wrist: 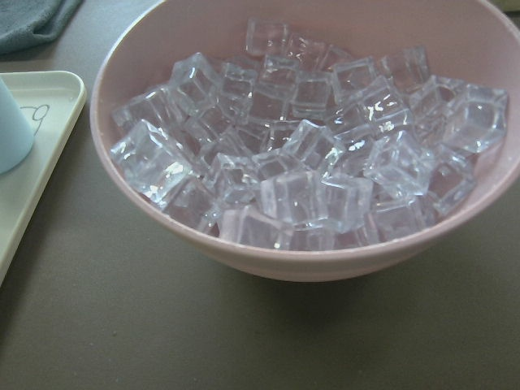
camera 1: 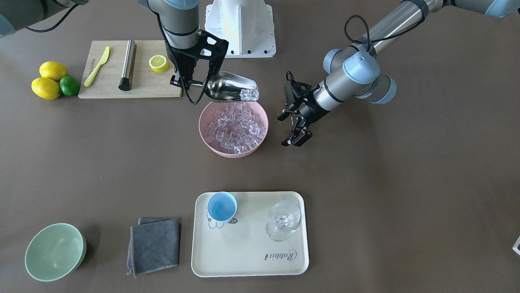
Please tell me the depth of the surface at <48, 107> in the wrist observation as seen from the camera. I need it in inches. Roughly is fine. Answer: 13 inches
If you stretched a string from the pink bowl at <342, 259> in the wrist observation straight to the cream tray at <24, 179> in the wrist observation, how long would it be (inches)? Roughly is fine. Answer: 10 inches
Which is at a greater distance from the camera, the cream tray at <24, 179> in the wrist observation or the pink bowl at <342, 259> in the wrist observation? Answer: the cream tray
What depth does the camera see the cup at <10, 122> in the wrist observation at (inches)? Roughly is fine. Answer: 11 inches
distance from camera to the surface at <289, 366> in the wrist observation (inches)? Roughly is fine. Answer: 8 inches
